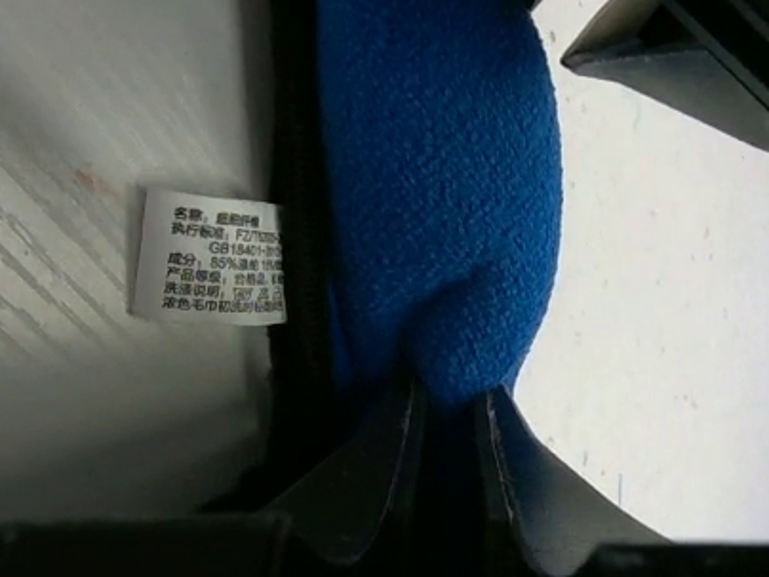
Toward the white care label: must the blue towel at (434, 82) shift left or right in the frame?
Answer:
left
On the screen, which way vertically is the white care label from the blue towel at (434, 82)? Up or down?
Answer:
down
